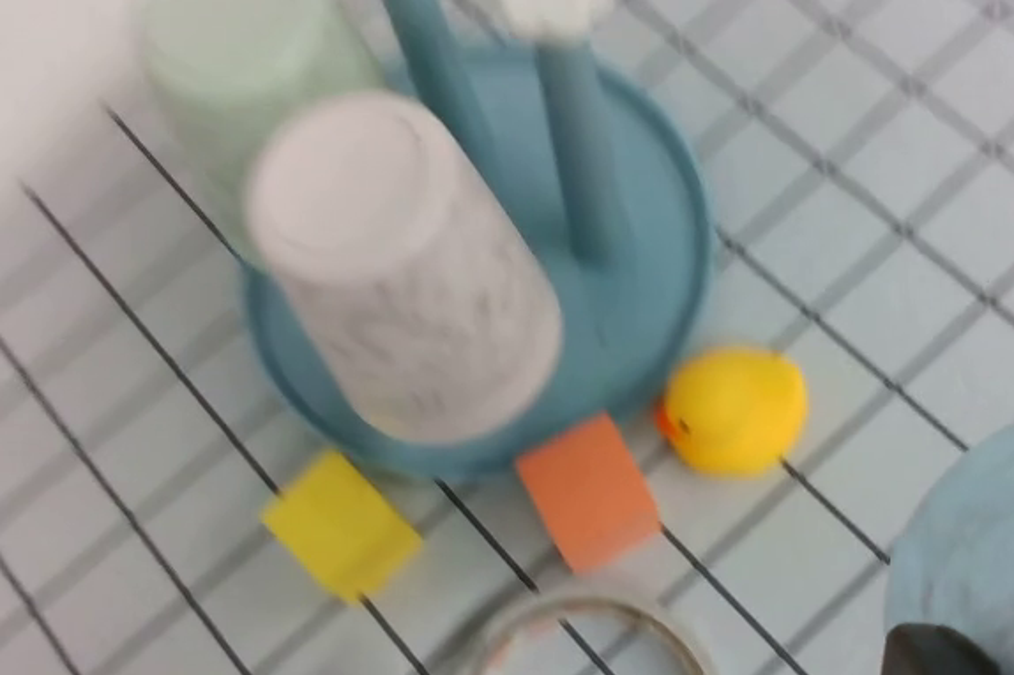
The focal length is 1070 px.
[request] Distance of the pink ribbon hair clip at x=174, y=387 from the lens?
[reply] Not in the image
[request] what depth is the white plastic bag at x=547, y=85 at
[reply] No white plastic bag visible
